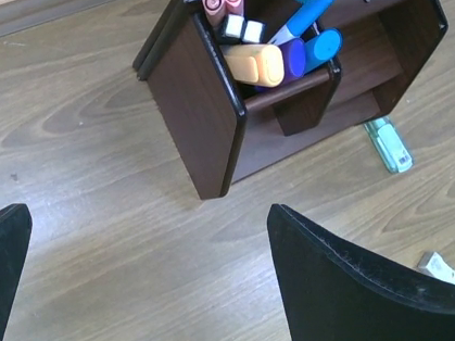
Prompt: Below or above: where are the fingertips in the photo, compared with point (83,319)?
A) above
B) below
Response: A

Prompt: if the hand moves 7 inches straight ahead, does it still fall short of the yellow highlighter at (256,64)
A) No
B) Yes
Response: A

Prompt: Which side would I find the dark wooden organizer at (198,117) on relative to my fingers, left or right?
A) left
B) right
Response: B

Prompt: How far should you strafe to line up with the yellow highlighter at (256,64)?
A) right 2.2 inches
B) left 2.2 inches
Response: A

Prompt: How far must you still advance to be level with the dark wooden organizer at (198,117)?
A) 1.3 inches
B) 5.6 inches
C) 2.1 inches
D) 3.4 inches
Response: B

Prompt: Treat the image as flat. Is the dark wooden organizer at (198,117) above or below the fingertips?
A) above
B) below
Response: A

